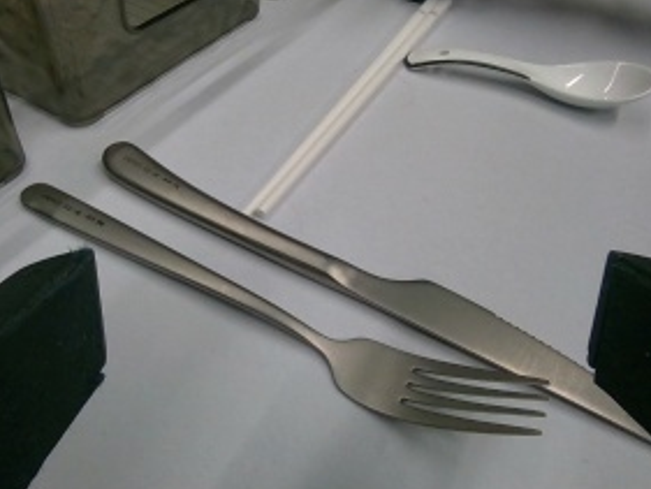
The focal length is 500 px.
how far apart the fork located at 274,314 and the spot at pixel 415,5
10.6 inches
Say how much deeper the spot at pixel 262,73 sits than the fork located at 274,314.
3.8 inches
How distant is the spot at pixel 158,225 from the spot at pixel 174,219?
0.3 inches
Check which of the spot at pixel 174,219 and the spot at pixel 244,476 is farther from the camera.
The spot at pixel 174,219
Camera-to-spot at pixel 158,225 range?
7.5 inches
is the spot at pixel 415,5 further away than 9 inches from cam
Yes
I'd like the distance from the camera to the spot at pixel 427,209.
8.6 inches
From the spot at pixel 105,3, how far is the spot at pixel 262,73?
3.5 inches
